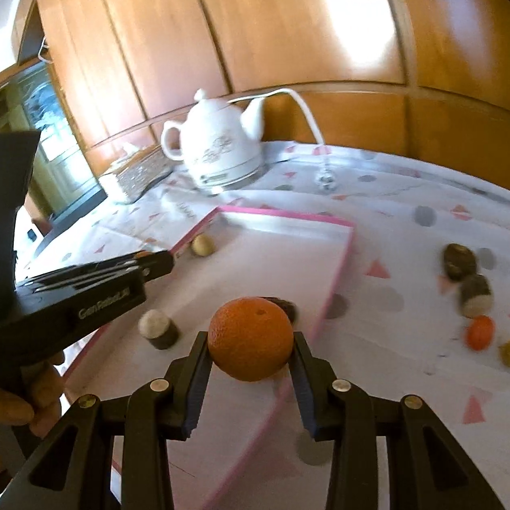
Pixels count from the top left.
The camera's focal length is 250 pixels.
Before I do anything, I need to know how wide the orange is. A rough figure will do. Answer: 4 cm
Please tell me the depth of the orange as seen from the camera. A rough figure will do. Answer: 10 cm
